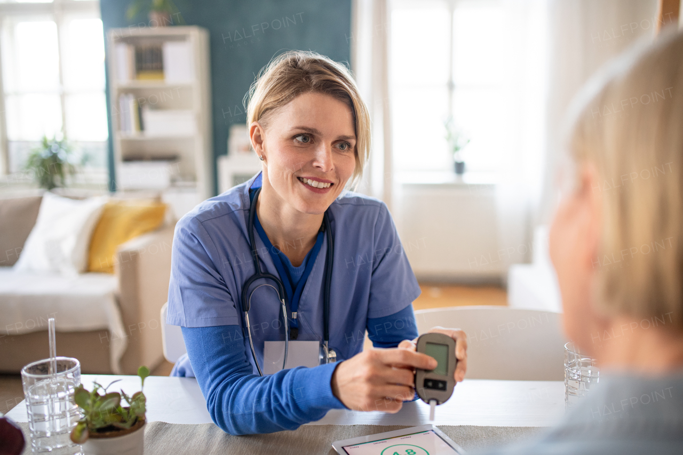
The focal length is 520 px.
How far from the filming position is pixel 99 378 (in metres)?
1.06

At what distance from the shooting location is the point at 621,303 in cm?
43

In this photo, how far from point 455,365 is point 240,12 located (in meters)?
4.16

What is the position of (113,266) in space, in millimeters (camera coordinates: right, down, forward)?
(-1219, 208, 2756)

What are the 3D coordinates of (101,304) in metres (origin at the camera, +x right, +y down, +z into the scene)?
(-1.13, 0.36, 2.41)

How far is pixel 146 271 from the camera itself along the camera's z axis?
8.15 feet

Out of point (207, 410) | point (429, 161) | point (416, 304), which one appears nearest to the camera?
point (207, 410)

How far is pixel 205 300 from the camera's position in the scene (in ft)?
3.35

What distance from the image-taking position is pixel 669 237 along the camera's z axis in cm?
40

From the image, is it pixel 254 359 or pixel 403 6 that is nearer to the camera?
pixel 254 359

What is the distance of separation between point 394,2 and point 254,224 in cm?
356

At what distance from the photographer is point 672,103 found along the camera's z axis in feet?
1.29

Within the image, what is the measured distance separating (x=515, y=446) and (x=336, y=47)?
423 cm

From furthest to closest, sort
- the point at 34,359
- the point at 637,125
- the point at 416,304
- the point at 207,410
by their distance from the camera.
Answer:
1. the point at 416,304
2. the point at 34,359
3. the point at 207,410
4. the point at 637,125

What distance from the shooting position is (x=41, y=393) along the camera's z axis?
0.78 meters

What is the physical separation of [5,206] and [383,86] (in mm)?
2752

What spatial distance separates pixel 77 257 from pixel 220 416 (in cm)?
219

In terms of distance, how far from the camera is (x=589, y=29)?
3701 millimetres

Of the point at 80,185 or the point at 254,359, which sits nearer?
the point at 254,359

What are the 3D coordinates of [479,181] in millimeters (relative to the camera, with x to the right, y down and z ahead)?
(1142, -384, 4270)

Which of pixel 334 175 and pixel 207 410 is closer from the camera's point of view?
pixel 207 410

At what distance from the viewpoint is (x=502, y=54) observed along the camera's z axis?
14.0 feet

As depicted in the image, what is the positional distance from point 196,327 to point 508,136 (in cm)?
360
